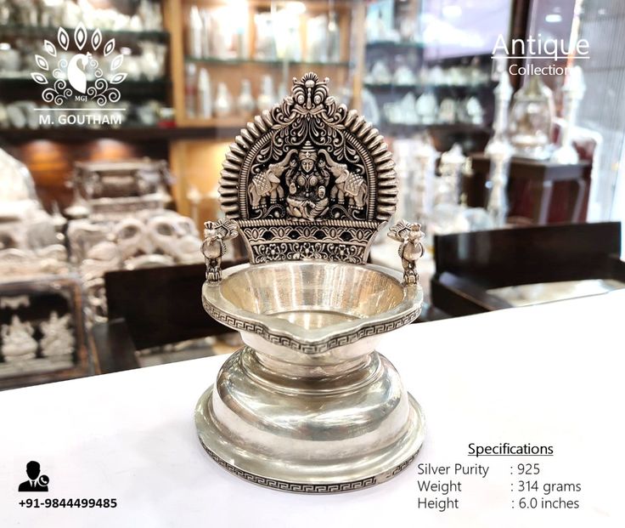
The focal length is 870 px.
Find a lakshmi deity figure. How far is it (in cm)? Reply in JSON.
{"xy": [307, 185], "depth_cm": 34.5}
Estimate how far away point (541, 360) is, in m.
0.40
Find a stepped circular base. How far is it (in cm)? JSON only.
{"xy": [307, 466], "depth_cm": 29.8}
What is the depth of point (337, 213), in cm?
34.8
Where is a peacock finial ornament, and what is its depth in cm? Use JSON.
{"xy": [216, 246], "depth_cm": 32.3}
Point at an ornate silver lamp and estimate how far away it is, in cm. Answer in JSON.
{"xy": [311, 304], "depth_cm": 35.2}
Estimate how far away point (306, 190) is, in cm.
34.6
